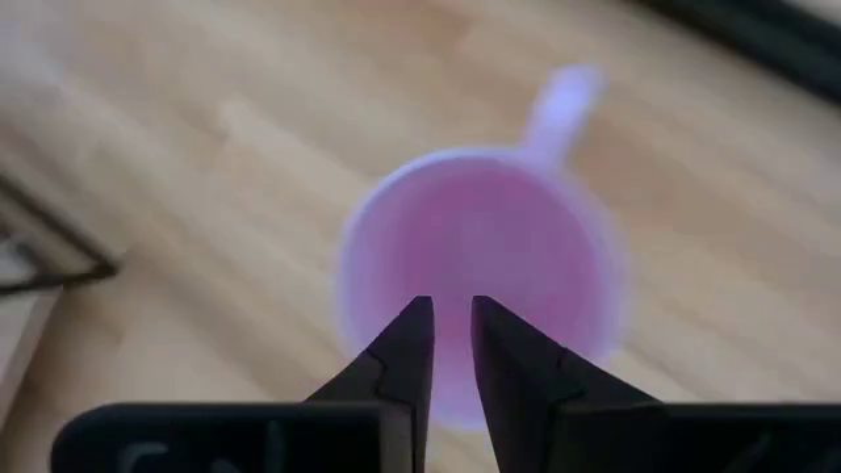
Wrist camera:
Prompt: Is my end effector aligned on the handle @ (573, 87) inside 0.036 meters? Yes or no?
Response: no

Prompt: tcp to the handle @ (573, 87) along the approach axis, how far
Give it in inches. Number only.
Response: 4.8

